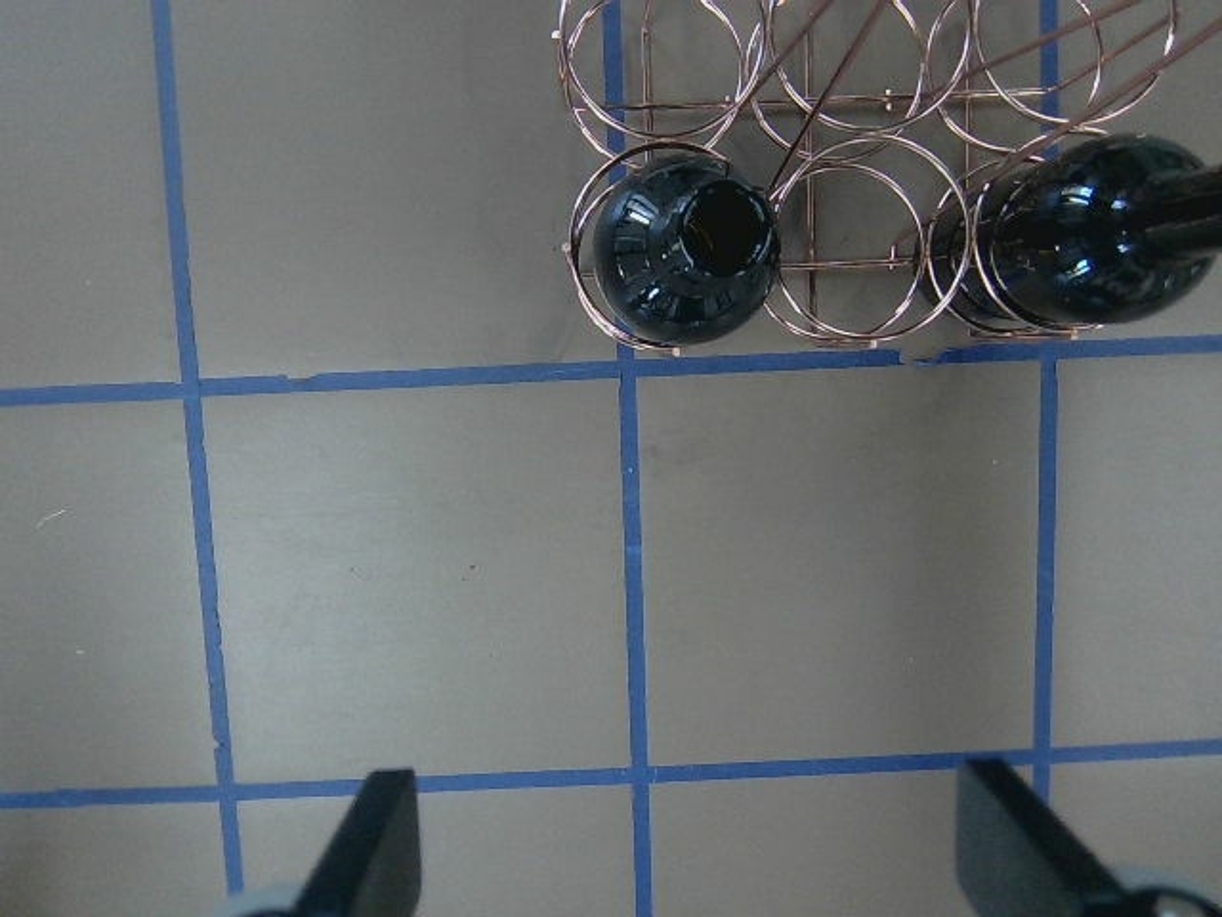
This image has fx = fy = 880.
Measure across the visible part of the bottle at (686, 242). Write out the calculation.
True span ~ 6.8 cm
Opposite edges: (686, 155), (686, 342)
Span in the image = 342 - 155 = 187 px
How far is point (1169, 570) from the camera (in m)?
0.510
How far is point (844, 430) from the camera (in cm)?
49.9
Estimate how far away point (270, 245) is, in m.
0.485
